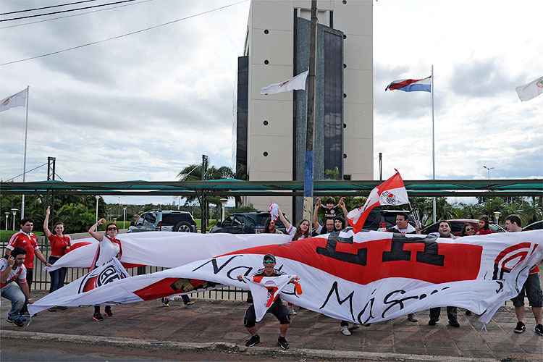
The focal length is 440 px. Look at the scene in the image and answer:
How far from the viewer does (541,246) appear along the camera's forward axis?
22.5 feet

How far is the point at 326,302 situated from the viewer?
692cm

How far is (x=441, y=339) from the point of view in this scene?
266 inches

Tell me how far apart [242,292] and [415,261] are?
14.3ft

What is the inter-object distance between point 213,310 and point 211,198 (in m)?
31.9

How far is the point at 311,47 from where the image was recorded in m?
11.5

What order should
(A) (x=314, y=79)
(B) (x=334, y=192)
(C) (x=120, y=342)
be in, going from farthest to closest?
(B) (x=334, y=192)
(A) (x=314, y=79)
(C) (x=120, y=342)

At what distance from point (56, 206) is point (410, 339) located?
3760 centimetres

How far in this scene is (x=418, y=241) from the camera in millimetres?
7285

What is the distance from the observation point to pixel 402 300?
22.3ft

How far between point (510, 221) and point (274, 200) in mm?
33357

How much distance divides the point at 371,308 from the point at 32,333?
5.34 meters

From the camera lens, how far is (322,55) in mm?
41188

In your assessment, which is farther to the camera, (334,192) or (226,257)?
(334,192)

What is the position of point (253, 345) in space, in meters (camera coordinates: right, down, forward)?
(-0.26, 2.38, 6.38)

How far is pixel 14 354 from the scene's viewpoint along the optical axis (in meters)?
6.11

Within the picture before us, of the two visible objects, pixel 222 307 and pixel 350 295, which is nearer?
pixel 350 295

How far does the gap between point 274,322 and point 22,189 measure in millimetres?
11704

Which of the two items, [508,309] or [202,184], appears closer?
[508,309]

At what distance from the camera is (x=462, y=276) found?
690cm

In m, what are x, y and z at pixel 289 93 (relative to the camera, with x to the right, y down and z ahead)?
(1.77, -8.45, 42.38)

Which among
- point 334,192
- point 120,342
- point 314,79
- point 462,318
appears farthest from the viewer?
point 334,192

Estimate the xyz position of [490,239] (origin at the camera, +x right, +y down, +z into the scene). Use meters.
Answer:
(3.56, 0.95, 7.18)
